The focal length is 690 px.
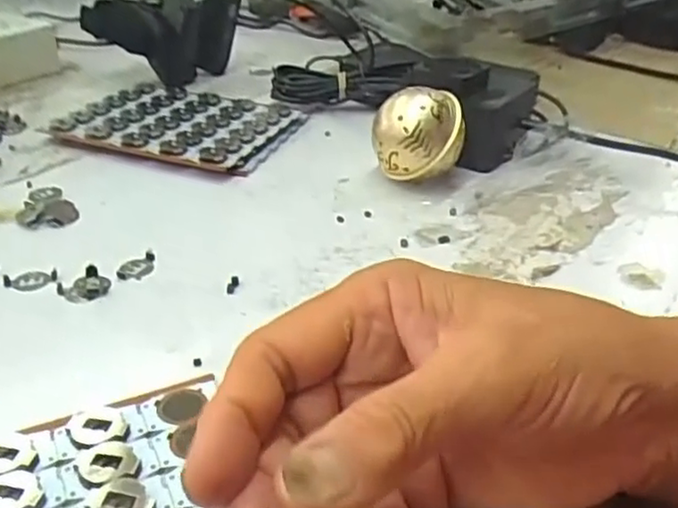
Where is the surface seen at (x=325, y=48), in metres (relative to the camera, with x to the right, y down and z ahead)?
(-0.014, -0.209, 0.703)

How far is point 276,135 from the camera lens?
1.548ft

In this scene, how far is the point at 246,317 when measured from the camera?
308 millimetres

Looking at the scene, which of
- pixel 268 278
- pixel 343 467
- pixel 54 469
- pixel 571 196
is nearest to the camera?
pixel 343 467

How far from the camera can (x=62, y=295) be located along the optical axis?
31.9 centimetres

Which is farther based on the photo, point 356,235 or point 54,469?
point 356,235

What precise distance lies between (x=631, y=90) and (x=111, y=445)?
53.2cm

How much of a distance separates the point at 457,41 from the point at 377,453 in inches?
20.38

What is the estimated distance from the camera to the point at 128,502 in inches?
8.40

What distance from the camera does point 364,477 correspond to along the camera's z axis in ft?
0.548

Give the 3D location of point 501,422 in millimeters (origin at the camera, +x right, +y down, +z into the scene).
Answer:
(41, 43, 175)

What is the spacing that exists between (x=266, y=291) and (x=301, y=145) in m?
0.182

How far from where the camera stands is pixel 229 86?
599 millimetres

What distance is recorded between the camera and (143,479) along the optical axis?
0.226 m

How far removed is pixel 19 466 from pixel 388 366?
126mm

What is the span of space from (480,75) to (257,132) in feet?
0.495

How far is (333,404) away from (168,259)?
0.162 m

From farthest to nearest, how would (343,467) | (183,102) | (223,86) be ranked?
1. (223,86)
2. (183,102)
3. (343,467)

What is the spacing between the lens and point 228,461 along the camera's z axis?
0.585 feet

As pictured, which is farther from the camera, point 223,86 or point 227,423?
point 223,86

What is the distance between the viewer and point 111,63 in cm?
59.9

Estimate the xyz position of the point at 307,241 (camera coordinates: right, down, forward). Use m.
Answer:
(-0.017, -0.007, 0.364)

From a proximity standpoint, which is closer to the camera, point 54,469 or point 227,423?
point 227,423
